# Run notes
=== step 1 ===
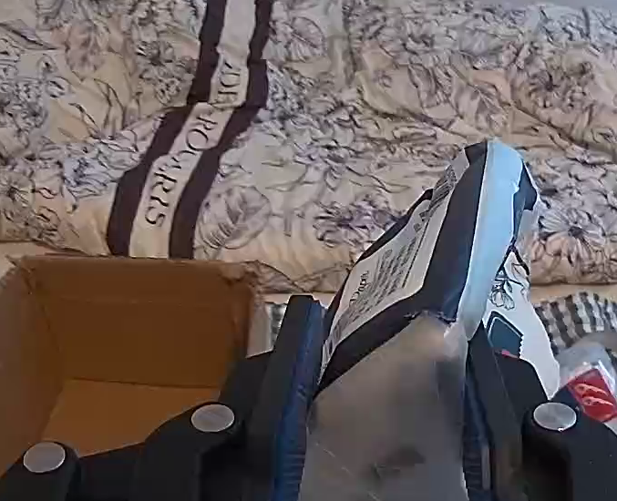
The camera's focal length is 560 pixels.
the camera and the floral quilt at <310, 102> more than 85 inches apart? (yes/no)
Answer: no
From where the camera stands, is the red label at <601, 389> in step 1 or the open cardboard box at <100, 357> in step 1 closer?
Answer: the red label
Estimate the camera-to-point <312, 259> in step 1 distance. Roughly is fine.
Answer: about 25 inches
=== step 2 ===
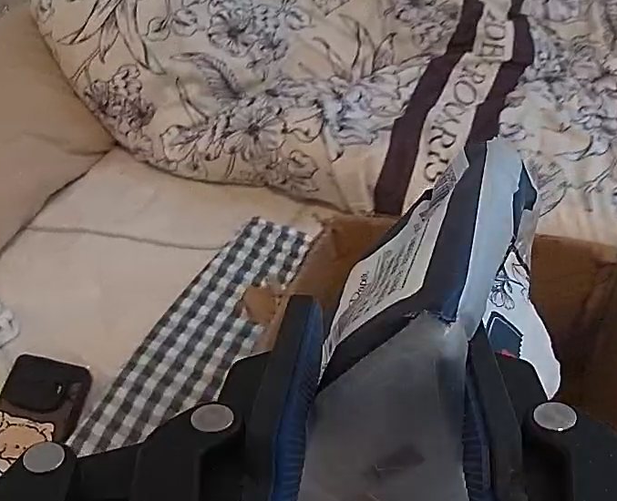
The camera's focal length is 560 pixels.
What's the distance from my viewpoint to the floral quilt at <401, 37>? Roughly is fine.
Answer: about 29 inches
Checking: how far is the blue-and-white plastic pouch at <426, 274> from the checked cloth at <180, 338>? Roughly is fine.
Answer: about 16 inches
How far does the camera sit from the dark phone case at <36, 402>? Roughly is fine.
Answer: about 17 inches
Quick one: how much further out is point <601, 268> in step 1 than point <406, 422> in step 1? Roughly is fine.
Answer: about 20 inches
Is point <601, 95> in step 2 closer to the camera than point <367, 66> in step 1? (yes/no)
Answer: yes
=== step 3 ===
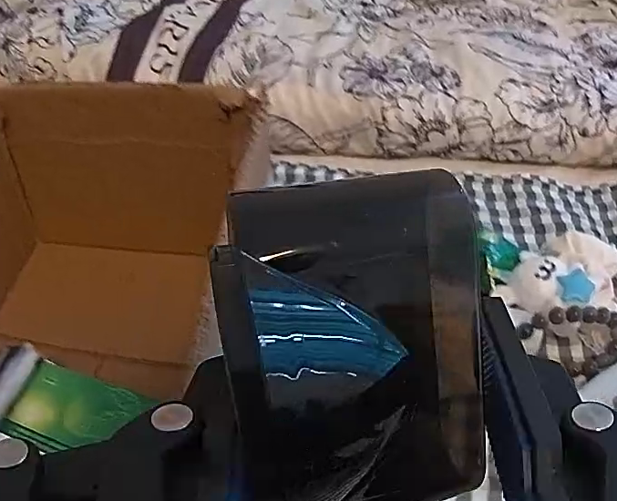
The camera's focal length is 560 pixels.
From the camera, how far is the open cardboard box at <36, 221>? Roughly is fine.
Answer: about 17 inches
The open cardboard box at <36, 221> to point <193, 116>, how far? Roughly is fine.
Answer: about 7 inches
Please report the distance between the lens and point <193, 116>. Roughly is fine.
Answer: about 14 inches
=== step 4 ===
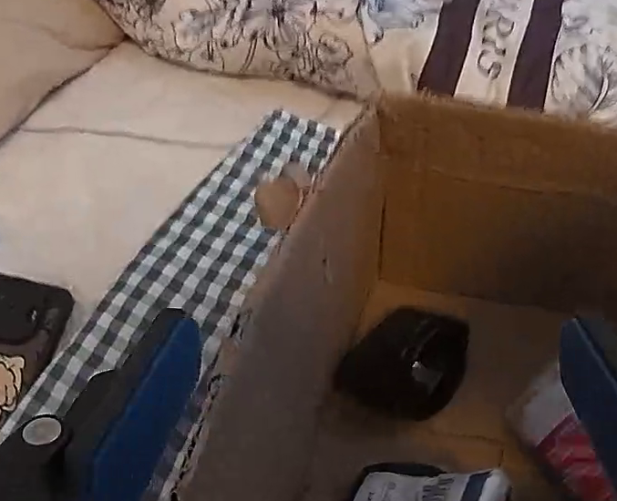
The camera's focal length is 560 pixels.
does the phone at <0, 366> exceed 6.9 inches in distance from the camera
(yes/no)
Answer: yes
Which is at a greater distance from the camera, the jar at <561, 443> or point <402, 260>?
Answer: point <402, 260>
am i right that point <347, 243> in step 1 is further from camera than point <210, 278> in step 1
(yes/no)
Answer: yes
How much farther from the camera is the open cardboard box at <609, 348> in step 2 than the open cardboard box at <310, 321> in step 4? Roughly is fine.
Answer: 4 inches
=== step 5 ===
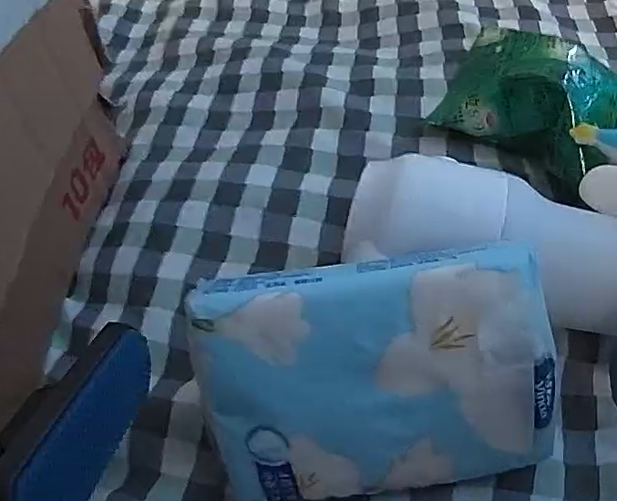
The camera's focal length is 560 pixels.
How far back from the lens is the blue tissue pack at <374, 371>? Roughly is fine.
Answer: about 4 inches
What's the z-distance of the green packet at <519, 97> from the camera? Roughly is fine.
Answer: about 7 inches
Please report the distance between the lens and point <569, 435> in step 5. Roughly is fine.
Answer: about 5 inches
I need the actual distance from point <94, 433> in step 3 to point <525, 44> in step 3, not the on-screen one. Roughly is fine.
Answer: about 22 inches
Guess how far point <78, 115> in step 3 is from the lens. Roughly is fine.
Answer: about 14 inches
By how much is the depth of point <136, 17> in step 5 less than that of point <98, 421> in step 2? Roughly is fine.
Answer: 6 inches
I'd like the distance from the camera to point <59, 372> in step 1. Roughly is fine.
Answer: about 20 inches
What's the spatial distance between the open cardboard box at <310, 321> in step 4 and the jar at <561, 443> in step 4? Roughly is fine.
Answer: about 5 inches
